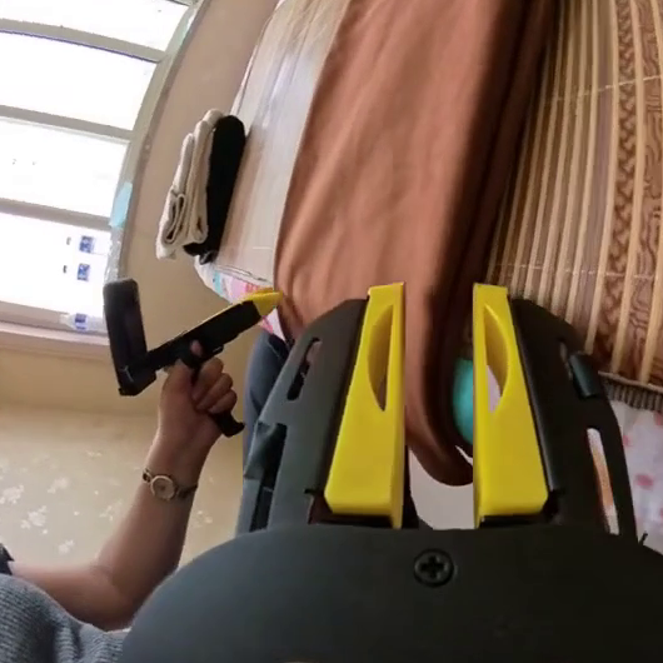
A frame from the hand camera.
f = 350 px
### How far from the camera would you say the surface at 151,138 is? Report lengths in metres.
Its depth is about 1.280m.

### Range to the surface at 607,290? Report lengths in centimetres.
I'd say 11.0cm.

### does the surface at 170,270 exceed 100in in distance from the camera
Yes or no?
No

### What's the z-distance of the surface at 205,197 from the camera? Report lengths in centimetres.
Approximately 77.1cm.

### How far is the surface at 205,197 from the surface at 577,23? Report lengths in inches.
~31.6in

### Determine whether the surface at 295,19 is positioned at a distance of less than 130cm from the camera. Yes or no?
Yes

